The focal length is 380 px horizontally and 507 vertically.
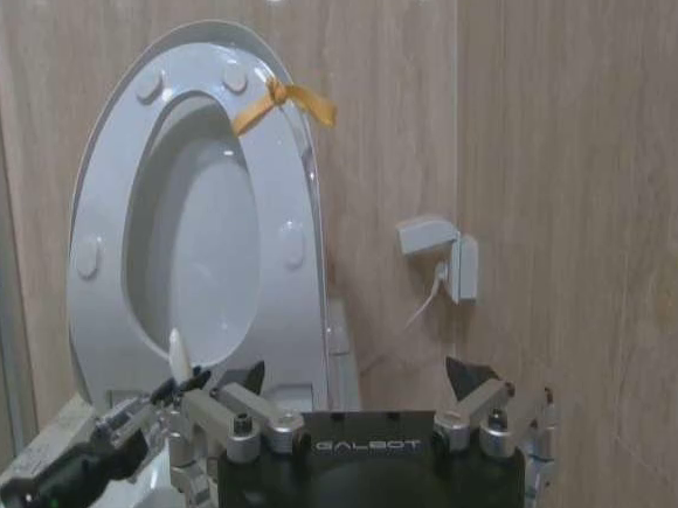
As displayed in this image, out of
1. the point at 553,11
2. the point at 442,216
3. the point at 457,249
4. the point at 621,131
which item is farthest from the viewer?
the point at 442,216

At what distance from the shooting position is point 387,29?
84.7cm

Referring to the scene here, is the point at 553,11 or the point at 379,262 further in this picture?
the point at 379,262

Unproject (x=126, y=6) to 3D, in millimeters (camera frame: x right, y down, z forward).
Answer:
(-482, -421, 847)

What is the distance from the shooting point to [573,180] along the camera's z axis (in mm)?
446

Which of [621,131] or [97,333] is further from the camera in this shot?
[97,333]

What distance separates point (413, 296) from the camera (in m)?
0.91

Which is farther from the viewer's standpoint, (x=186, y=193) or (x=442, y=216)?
(x=442, y=216)

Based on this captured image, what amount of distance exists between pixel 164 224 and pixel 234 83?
20.5 centimetres

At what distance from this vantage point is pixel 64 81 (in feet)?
2.83

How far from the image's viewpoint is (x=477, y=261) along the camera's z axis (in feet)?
2.48

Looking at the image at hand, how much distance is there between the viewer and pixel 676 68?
30.8cm

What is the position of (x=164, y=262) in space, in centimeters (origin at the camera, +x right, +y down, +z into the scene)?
(-28.2, 0.9, 60.4)

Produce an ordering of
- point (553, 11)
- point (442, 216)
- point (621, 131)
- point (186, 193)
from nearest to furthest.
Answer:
point (621, 131), point (553, 11), point (186, 193), point (442, 216)

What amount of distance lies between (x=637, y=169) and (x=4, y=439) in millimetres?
1295

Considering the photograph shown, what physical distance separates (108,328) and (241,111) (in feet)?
1.00

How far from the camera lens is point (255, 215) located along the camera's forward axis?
61.4 cm

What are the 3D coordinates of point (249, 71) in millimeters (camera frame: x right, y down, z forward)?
(-131, -199, 547)

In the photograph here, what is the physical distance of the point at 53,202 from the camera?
897 millimetres

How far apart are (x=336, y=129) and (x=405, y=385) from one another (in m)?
0.49

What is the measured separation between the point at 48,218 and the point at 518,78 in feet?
3.41

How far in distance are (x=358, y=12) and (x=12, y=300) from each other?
97.7 cm

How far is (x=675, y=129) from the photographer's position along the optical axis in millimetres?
310
